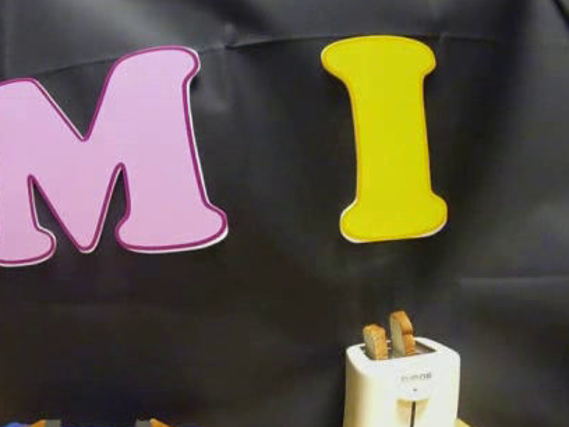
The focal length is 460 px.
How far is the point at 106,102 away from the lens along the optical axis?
1.976 feet

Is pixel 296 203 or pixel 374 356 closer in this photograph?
pixel 374 356

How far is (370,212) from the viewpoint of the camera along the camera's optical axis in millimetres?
597

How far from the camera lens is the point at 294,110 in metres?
0.602

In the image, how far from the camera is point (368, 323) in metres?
0.610

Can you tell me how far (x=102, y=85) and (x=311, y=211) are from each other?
36.8cm

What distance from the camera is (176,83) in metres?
0.607

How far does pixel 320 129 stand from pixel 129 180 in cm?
27.8

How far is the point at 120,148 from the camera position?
598 millimetres

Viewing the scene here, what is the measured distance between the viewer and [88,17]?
626 millimetres

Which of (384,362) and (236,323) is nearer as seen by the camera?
(384,362)

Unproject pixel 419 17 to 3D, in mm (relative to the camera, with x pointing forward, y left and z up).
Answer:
(598, -235, 320)

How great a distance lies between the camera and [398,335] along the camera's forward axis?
555 millimetres

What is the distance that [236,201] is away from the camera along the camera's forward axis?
60.0 centimetres

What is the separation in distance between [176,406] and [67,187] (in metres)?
0.414

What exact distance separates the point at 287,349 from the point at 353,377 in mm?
122

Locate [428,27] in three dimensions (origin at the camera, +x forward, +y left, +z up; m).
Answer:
(0.597, -0.246, 0.301)

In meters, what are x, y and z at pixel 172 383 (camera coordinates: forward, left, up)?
(0.608, 0.151, -0.285)

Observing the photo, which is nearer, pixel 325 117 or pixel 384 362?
pixel 384 362

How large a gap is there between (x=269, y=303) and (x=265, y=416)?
7.96 inches

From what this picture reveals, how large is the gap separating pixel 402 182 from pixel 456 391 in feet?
0.990
